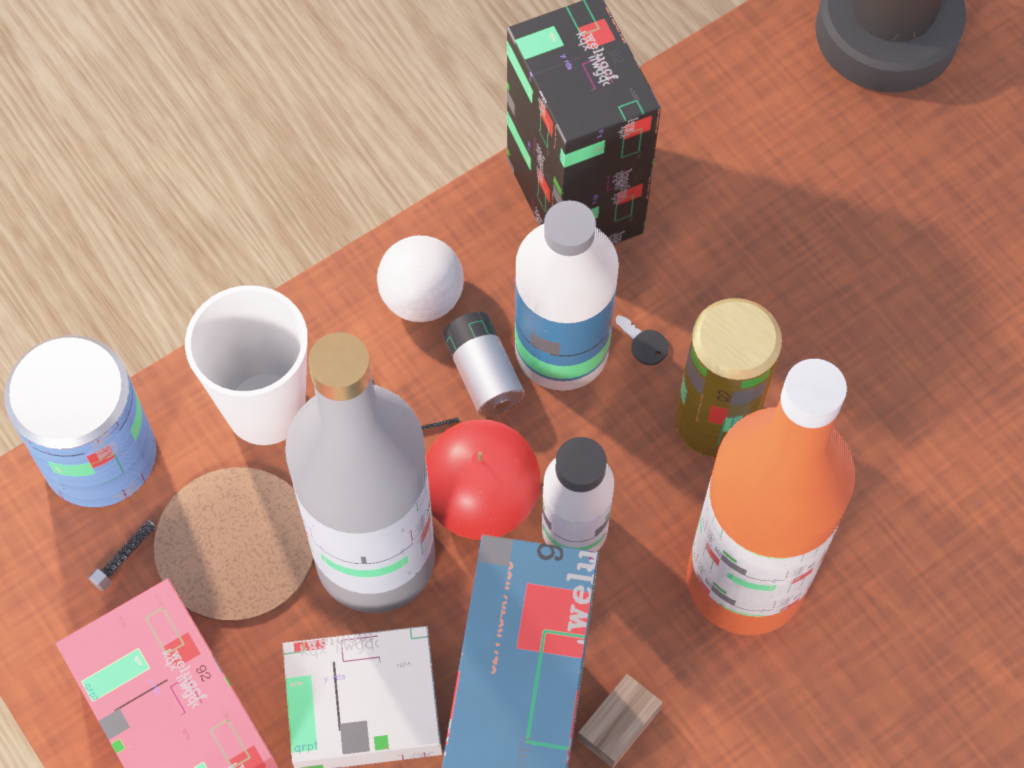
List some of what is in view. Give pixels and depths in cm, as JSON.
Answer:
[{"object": "block", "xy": [619, 720], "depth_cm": 119.0}, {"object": "battery", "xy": [483, 364], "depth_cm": 126.8}]

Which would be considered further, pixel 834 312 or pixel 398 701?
pixel 834 312

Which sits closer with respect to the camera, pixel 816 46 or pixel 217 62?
pixel 816 46

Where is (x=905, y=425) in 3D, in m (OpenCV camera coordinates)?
(0.257, 0.027, 1.288)

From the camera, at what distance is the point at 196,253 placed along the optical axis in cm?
215.3

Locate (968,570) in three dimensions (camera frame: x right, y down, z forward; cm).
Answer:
(28.9, 11.8, 124.8)

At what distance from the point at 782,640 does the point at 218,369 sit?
1.293ft

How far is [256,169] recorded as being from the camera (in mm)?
2195

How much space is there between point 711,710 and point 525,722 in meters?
0.254

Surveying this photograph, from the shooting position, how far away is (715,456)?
4.172ft

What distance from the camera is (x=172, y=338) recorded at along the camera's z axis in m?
2.112

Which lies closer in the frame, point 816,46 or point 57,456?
point 57,456

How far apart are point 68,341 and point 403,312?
219mm

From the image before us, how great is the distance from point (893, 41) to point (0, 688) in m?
0.733

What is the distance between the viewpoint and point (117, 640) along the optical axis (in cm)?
116.2

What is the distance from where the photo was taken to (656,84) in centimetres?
139.1

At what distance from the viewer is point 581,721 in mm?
1209

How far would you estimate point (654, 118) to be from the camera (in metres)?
1.204
